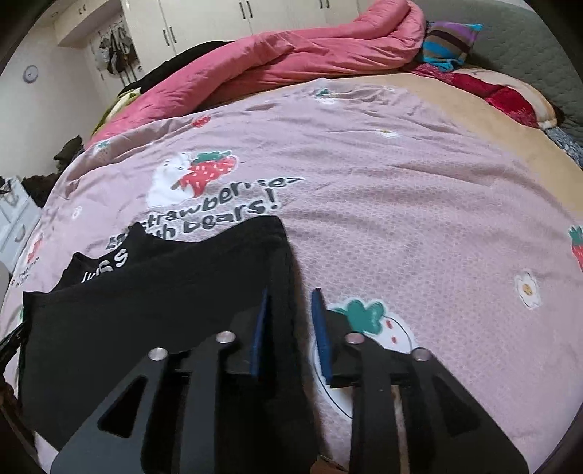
Prompt: For this image, is the camera closer to the point at x=359, y=122 or not, when compared with the point at x=384, y=151?
a: Yes
b: No
Response: b

Prompt: For this image, is the camera closer to the point at x=424, y=313 or not, when compared with the point at x=124, y=260?
a: No
b: Yes
Response: b

Prompt: For this image, is the camera closer to the point at x=135, y=142 or not, when compared with the point at x=439, y=202?
a: Yes
b: No
Response: b

Prompt: What's the spatial distance between the point at x=384, y=151 and the point at x=439, y=202?
a: 9.7 cm
b: 6.4 cm
Response: a

Prompt: Estimate the real-world distance between the point at x=424, y=313 and the point at x=135, y=142.
a: 65.2 cm
b: 43.1 cm
Response: a

Prompt: Work out how far the point at x=214, y=326 is from the camera's viewpoint.
a: 6.9 cm
b: 37.1 cm
c: 12.1 cm
d: 21.2 cm
Response: c

Prompt: What's the length of the vector from the point at x=359, y=122 to the point at x=124, y=260?
a: 35.1 cm
b: 19.1 cm
Response: a

